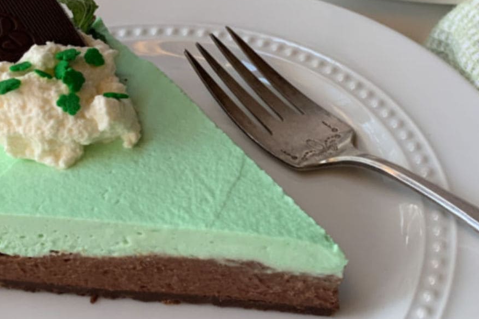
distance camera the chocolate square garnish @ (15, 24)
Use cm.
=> 27 cm
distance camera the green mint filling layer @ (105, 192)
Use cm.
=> 26 cm
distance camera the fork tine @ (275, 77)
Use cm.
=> 29 cm
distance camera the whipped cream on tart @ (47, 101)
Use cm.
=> 26 cm
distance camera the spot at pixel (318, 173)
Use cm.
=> 28 cm
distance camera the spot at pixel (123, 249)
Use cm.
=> 26 cm
